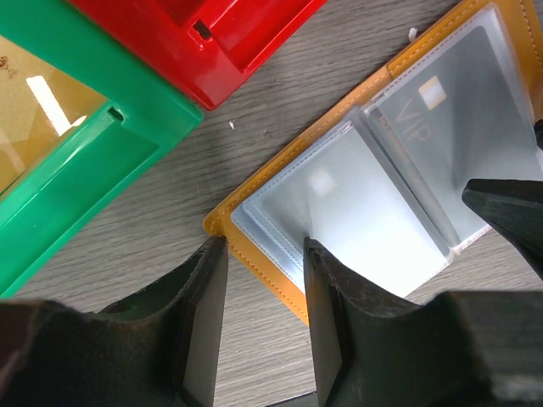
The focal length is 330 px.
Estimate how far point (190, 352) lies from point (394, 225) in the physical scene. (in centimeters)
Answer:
The distance is about 11.6 centimeters.
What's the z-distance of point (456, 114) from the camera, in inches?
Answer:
Its depth is about 5.6 inches.
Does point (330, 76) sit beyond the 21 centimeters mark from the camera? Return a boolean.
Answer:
false
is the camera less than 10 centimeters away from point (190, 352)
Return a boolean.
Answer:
true
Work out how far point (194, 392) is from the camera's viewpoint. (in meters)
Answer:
Maybe 0.081 meters.
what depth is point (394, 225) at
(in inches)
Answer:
6.3 inches.
